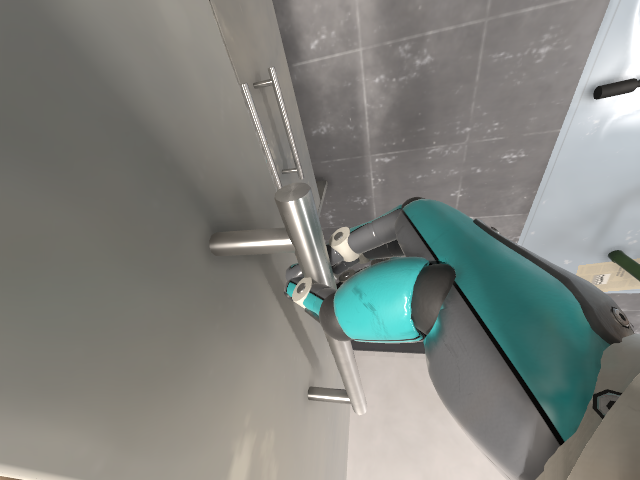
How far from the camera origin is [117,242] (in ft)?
0.213

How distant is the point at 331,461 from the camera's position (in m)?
0.260

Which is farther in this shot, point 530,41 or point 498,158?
point 498,158

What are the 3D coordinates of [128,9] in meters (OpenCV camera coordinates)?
(-0.053, -0.064, 0.071)

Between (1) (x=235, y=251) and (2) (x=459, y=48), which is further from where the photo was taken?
(2) (x=459, y=48)

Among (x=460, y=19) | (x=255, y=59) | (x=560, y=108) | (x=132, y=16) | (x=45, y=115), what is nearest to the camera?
(x=45, y=115)

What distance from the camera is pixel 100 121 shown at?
0.205 feet

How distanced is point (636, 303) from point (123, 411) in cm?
182.8

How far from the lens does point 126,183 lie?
0.068 meters

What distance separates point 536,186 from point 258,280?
1074 mm

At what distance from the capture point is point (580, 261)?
103.7 cm

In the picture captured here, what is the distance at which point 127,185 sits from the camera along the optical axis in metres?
0.068

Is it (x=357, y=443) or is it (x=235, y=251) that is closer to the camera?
(x=235, y=251)

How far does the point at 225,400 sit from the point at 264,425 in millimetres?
44

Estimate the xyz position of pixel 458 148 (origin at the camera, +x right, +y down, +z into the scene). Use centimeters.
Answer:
(44.3, -29.3, 82.2)

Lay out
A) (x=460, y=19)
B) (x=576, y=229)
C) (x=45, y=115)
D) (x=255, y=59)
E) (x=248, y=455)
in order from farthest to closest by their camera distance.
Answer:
(x=576, y=229), (x=460, y=19), (x=255, y=59), (x=248, y=455), (x=45, y=115)

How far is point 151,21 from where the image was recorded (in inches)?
3.09

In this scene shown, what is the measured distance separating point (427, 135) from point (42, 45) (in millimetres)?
902

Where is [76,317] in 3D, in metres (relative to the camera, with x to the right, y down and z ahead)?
(-0.053, 0.017, 0.055)

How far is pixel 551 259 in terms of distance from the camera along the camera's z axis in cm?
105.2

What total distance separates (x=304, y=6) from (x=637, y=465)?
879 mm

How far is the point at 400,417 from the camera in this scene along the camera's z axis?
1333 millimetres
